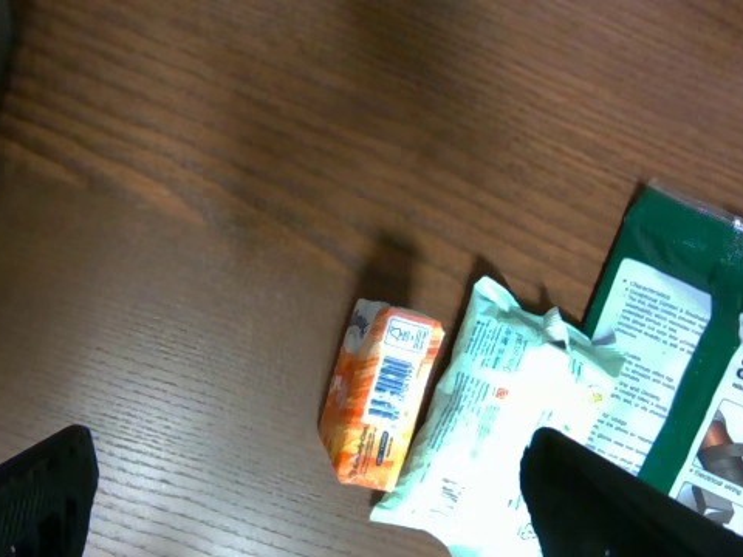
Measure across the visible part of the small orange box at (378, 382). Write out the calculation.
Actual size ≈ 7.4 cm
Edge pixels: (347, 483), (402, 310)
Size in the image = sqrt((402 - 347)^2 + (483 - 310)^2) = 182 px
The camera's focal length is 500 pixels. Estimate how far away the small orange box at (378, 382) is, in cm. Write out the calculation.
Distance = focal length * actual size / size in the image = 500 * 7.4 / 182 = 20.3 cm
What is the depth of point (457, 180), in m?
0.259
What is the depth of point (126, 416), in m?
0.245
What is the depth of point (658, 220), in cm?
26.6
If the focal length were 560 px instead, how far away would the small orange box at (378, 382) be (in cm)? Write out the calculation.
Distance = focal length * actual size / size in the image = 560 * 7.4 / 182 = 22.8 cm
